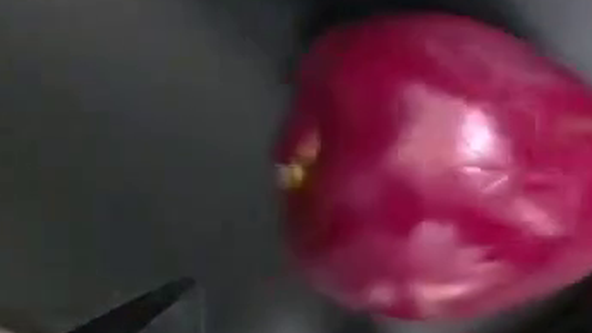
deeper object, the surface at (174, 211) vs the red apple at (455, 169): the surface at (174, 211)
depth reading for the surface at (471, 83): 104 mm
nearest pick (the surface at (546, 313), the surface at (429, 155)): the surface at (429, 155)
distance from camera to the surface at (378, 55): 109 mm
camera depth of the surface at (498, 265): 108 mm
